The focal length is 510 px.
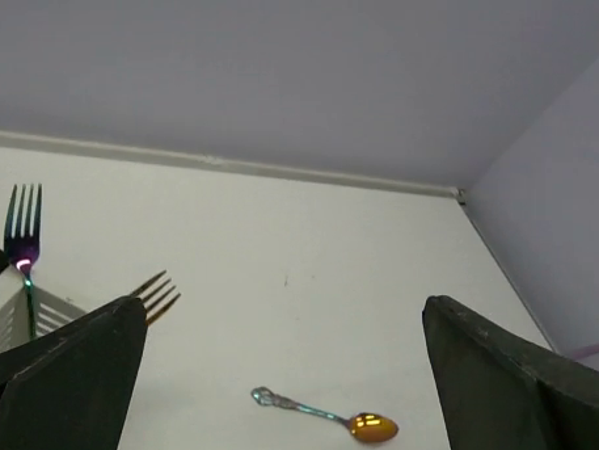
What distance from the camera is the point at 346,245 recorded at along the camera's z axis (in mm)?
747

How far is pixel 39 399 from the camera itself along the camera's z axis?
3.59 inches

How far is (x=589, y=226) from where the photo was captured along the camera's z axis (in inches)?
32.91

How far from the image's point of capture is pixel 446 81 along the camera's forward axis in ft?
2.63

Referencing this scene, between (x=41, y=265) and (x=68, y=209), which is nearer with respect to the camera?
(x=41, y=265)

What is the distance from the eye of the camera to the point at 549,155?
0.90 m

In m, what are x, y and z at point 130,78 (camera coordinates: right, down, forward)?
(-0.204, -0.177, 0.628)

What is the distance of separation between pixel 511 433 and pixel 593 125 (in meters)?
0.90

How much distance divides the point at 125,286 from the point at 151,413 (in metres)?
0.14

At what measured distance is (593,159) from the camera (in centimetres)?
83.8

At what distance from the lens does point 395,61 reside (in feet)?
2.41

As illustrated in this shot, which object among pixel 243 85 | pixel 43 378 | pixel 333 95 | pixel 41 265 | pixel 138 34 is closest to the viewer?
pixel 43 378

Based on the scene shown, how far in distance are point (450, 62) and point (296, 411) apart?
549 millimetres

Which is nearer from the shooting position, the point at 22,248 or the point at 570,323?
the point at 22,248

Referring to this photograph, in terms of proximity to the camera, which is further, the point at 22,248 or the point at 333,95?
the point at 333,95

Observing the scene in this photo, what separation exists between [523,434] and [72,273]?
1.676 feet

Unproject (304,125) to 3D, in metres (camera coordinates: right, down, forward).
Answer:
(0.008, -0.149, 0.781)

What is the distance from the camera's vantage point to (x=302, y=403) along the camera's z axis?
536 mm

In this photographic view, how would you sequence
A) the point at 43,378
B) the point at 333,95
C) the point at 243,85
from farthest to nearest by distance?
the point at 333,95, the point at 243,85, the point at 43,378

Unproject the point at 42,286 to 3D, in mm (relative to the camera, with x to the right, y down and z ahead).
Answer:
(-179, 43, 355)

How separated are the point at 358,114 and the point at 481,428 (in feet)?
2.39

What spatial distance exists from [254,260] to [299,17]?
0.30 metres

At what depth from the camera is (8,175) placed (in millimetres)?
565
